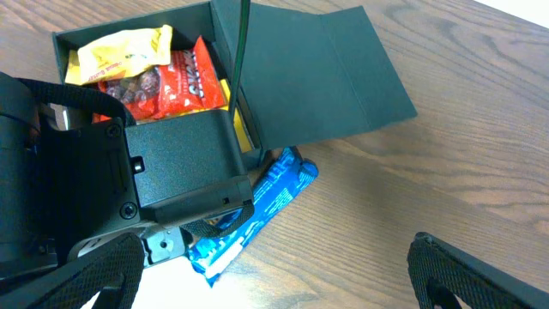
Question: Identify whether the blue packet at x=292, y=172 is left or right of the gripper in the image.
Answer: right

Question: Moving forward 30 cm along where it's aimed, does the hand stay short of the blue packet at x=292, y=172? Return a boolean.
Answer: False

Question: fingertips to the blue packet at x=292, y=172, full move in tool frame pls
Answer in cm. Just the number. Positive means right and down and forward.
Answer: [2.3, 8.3, 21.2]

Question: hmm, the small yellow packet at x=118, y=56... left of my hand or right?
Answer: left

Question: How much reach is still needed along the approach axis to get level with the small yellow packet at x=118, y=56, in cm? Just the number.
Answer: 25.9

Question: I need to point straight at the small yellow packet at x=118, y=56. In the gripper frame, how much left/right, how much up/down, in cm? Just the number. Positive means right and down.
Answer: [-17.6, -4.1]

